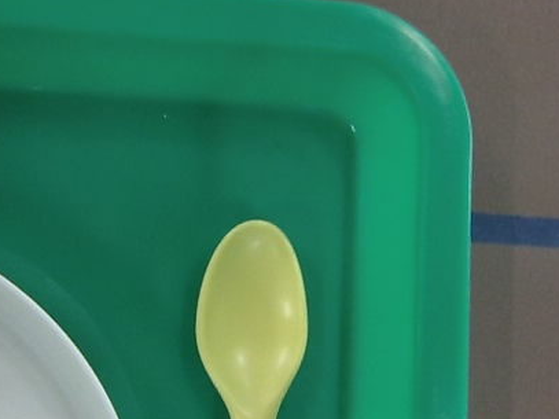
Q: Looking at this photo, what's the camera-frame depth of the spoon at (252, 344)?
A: 18.3 centimetres.
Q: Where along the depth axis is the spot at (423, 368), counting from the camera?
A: 17.9 centimetres.
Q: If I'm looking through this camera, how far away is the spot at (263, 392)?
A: 18.3 centimetres.
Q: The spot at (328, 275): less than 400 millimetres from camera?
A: Yes.
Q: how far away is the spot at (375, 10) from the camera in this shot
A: 17.5 centimetres.
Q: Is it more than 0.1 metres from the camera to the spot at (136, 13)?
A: Yes.
